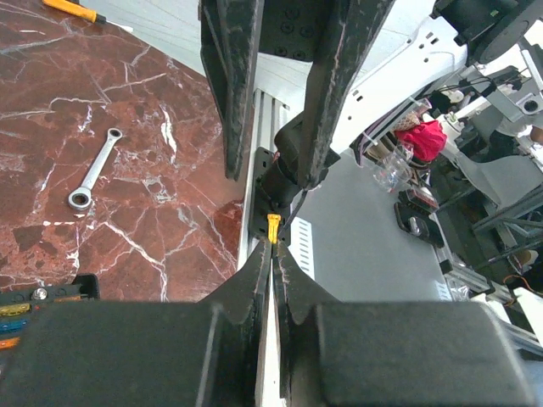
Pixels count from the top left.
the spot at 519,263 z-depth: 2386 millimetres
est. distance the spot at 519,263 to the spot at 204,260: 2751 millimetres
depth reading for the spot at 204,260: 407 millimetres
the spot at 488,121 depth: 2664 millimetres
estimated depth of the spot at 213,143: 543 millimetres
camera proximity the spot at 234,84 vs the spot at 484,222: The spot at 234,84
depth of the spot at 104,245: 349 millimetres
